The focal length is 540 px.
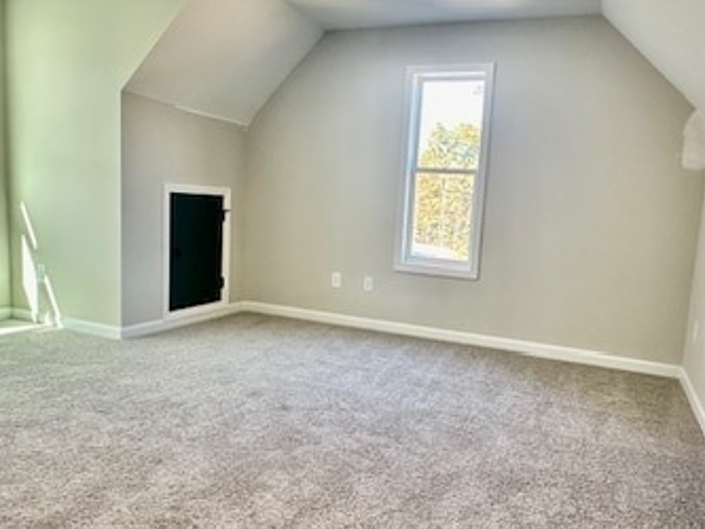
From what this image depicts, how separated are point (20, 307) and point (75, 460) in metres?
2.99

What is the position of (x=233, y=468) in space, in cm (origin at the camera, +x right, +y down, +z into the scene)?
(-49, 87, 235)

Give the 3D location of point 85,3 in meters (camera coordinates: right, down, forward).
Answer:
(-1.91, -1.91, 4.17)

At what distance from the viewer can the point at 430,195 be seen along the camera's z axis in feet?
15.1

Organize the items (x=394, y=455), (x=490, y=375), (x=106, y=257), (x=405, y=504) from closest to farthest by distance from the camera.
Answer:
(x=405, y=504) → (x=394, y=455) → (x=490, y=375) → (x=106, y=257)

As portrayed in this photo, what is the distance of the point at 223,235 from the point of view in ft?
17.0

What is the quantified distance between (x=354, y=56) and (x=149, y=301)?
2689 millimetres

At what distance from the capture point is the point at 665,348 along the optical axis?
3786mm

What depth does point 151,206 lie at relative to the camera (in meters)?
4.44

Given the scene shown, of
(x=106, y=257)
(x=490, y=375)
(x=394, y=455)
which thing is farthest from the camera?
(x=106, y=257)

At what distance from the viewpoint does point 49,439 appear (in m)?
2.60

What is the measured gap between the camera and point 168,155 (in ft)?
14.8

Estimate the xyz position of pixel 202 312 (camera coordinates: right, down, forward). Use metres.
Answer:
(-1.32, 0.44, 5.03)

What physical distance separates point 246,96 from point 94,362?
255 centimetres

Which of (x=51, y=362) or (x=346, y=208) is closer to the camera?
(x=51, y=362)

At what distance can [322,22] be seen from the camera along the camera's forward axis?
183 inches

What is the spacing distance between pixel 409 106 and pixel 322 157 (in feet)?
3.03

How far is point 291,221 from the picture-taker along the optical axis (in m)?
5.16

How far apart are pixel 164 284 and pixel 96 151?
1.14 metres

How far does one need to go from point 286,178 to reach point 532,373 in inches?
111

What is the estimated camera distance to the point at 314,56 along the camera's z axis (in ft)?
16.1

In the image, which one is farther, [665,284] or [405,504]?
[665,284]

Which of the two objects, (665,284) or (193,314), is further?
(193,314)
